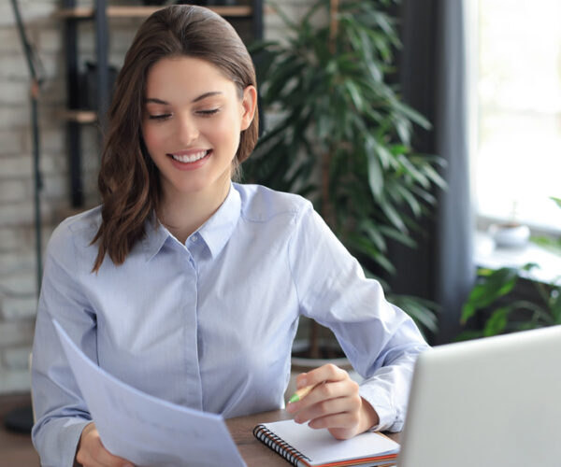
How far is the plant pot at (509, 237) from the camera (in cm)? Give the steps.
Edge pixels: (488, 232), (530, 232)
Physical size ≈ 10.3 cm
Apparent size = 530 - 488 = 42 px
Focal length ≈ 1220 px
Depth = focal length × physical size / apparent size = 1220 × 10.3 / 42 = 299.2 cm
